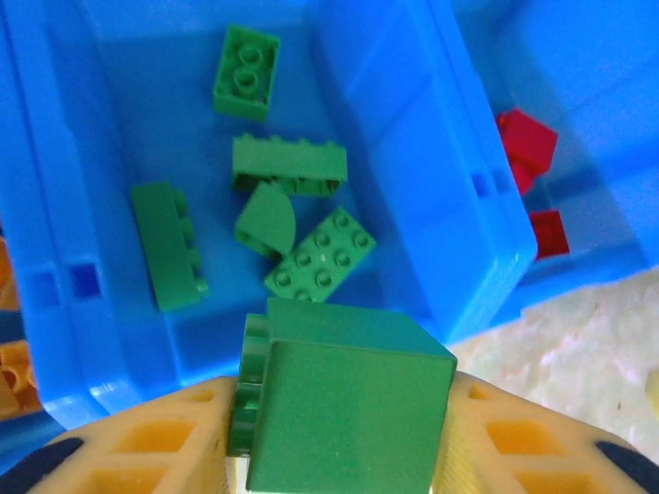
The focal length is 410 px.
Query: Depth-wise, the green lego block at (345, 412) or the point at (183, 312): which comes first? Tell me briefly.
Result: The green lego block at (345, 412) is nearer the lens.
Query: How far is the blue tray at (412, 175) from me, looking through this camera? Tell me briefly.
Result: Maybe 19.4 centimetres.
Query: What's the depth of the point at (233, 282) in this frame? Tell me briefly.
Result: About 23.3 centimetres.
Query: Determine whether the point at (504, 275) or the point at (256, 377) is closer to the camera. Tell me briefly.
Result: Going with the point at (256, 377).
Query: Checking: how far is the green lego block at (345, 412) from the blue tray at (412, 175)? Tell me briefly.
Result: Roughly 13.9 centimetres.
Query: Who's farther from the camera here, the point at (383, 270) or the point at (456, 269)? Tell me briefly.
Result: The point at (383, 270) lies farther out.
